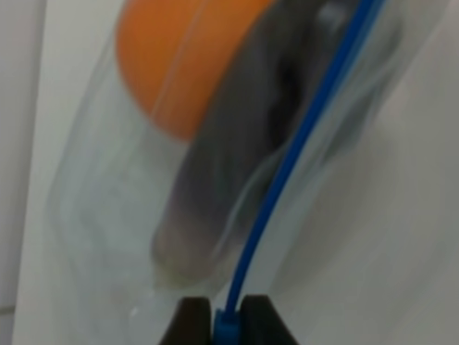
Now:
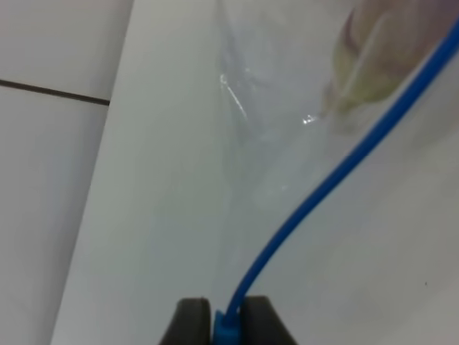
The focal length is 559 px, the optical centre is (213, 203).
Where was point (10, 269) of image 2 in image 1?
out of view
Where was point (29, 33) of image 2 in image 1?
out of view
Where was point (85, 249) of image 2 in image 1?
out of view
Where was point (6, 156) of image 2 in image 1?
out of view
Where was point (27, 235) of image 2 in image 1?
out of view
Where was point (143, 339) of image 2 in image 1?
out of view
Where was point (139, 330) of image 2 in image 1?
out of view
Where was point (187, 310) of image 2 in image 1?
on the gripper
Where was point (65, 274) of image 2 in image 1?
out of view
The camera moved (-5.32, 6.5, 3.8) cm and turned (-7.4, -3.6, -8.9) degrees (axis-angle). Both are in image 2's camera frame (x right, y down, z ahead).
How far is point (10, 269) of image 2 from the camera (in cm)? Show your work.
Same point in image 1: out of view, so can't triangulate
Estimated depth: about 36.9 cm
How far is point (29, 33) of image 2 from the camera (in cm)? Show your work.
Same point in image 1: out of view, so can't triangulate
Estimated depth: about 33.6 cm
